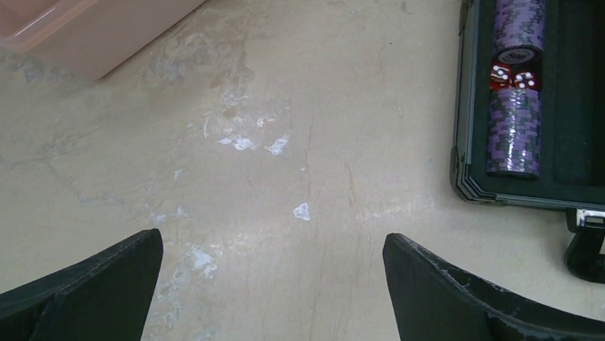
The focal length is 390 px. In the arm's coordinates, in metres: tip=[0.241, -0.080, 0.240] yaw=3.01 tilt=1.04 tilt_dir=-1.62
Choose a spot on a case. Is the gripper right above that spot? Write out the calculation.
Case: pixel (582, 91)
Going straight down, the gripper lands at: (314, 247)
Error right in the image: about 0.233 m
Error up in the image: about 0.132 m
Image right, in the arm's axes = (cos(yaw), sin(yaw)) = (cos(3.01), sin(3.01)) = (-0.991, 0.131)
Image up, in the arm's axes = (-sin(yaw), cos(yaw)) = (-0.131, -0.991)
Move = error right * image right + error up * image up = 0.233 * (-0.991, 0.131) + 0.132 * (-0.131, -0.991) = (-0.248, -0.100) m
New position = tip + move = (0.241, -0.080) + (-0.248, -0.100) = (-0.007, -0.180) m
Distance to move = sqrt((-0.248)^2 + (-0.100)^2) = 0.267 m
Lined up (within 0.02 m)? 0.267 >= 0.02, so no
